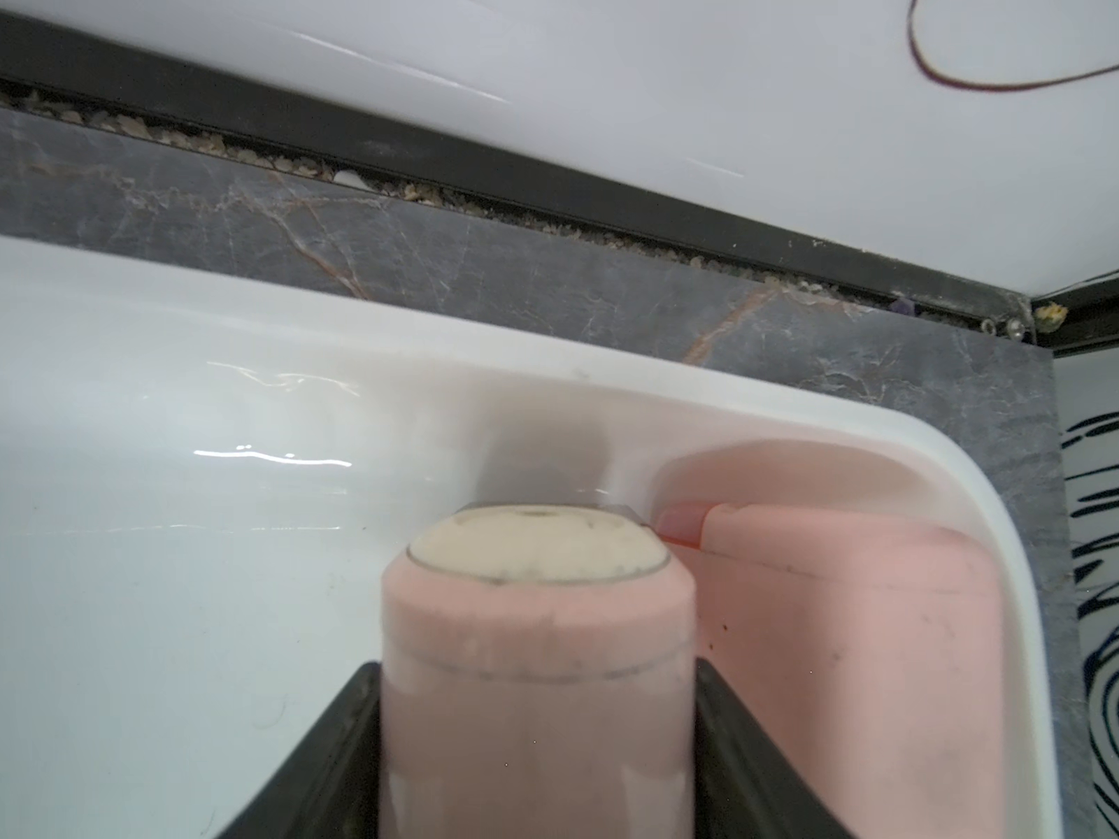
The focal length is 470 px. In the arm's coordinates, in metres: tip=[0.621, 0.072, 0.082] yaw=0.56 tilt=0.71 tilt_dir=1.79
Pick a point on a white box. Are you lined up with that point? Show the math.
White box: pixel (675, 393)
Going straight down, the gripper lands at: (535, 685)
Gap right in the picture ≈ 0.028 m
Gap up in the picture ≈ 0.056 m
Picture right, in the arm's axes = (cos(yaw), sin(yaw)) = (cos(0.56), sin(0.56)) = (0.847, 0.531)
Picture up, in the arm's axes = (-sin(yaw), cos(yaw)) = (-0.531, 0.847)
Move = gap right × picture right + gap up × picture up = 0.028 × (0.847, 0.531) + 0.056 × (-0.531, 0.847) = (-0.006, 0.062) m
New position = tip + move = (0.621, 0.072) + (-0.006, 0.062) = (0.615, 0.134) m
Length of the move = √((-0.006)² + 0.062²) = 0.062 m
Lined up (within 0.02 m)? 0.062 ≥ 0.02, so no
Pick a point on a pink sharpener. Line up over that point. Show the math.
Pink sharpener: pixel (536, 617)
Going straight down, the gripper lands at: (535, 685)
Gap right in the picture ≈ -0.010 m
Gap up in the picture ≈ 0.018 m
Picture right, in the arm's axes = (cos(yaw), sin(yaw)) = (cos(0.56), sin(0.56)) = (0.847, 0.531)
Picture up, in the arm's axes = (-sin(yaw), cos(yaw)) = (-0.531, 0.847)
Move = gap right × picture right + gap up × picture up = -0.010 × (0.847, 0.531) + 0.018 × (-0.531, 0.847) = (-0.018, 0.010) m
New position = tip + move = (0.621, 0.072) + (-0.018, 0.010) = (0.603, 0.082) m
Length of the move = √((-0.018)² + 0.010²) = 0.021 m
Lined up before moving (within 0.02 m)? 0.021 ≥ 0.02, so no
